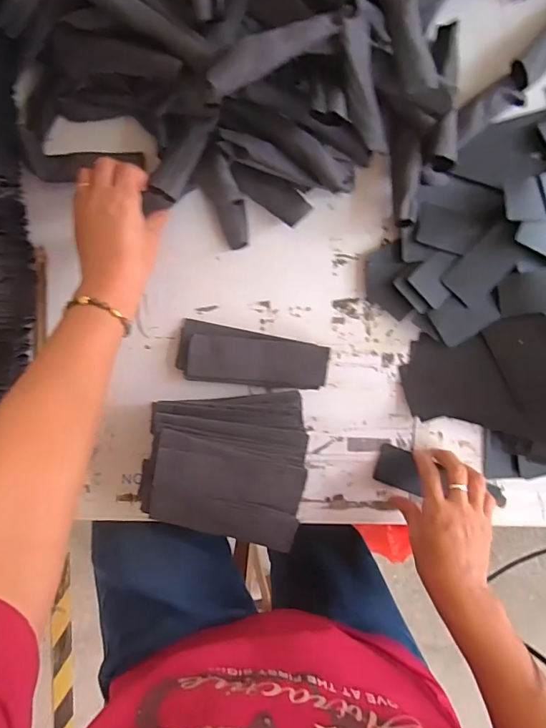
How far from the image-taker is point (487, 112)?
1.620ft

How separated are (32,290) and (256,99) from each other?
313 mm

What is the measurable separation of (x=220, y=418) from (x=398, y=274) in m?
0.25

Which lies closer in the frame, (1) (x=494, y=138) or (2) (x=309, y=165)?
(2) (x=309, y=165)

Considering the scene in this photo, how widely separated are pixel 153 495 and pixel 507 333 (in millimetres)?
414

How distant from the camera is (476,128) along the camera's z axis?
0.50 m

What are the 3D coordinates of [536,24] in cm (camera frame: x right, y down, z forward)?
(27.6, -35.7, 49.1)

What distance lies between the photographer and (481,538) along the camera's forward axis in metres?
0.47

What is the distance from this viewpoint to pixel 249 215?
0.50 meters

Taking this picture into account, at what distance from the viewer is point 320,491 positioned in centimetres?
54.3

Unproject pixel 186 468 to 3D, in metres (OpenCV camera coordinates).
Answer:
(-0.085, 0.101, 0.450)

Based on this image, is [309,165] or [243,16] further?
[309,165]

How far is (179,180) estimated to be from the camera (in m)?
0.45

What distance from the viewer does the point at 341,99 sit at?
43.2 centimetres

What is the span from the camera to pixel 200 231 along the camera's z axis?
503 millimetres

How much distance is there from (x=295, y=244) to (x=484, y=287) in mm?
209

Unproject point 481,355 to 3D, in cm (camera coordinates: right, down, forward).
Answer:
(23.1, -0.9, 51.9)

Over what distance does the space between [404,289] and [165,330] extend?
0.880 feet

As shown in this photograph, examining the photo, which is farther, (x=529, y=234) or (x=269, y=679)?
(x=529, y=234)

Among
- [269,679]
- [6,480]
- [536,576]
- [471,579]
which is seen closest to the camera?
[6,480]

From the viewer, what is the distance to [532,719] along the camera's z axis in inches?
15.00

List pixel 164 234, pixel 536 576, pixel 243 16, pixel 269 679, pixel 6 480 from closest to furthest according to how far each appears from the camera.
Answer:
pixel 6 480
pixel 269 679
pixel 243 16
pixel 164 234
pixel 536 576

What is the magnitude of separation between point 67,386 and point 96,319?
0.214 ft
